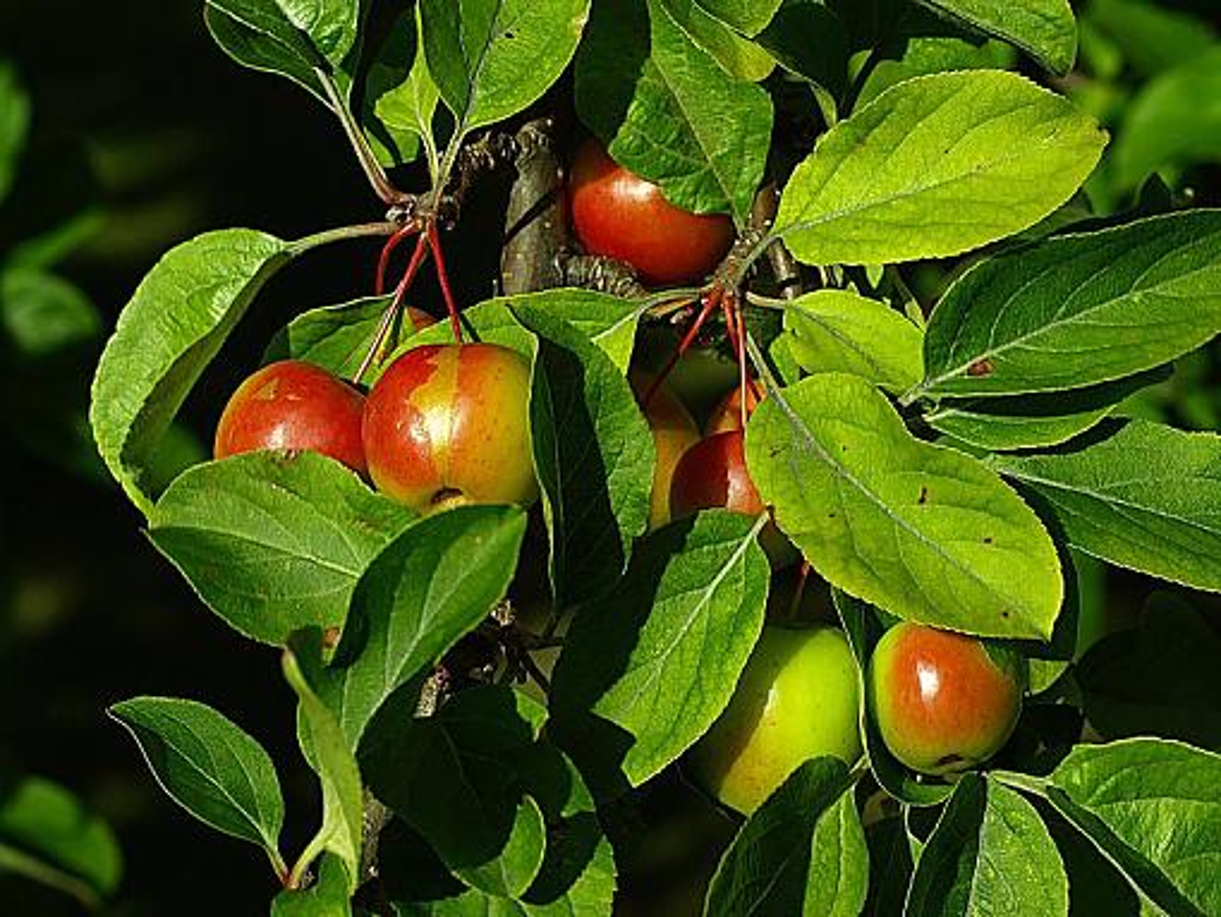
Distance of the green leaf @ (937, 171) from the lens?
55.2 cm.
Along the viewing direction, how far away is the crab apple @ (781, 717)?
55.2 cm.
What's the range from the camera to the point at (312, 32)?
58.0 cm.
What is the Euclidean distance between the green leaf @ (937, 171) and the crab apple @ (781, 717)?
10.3 cm.
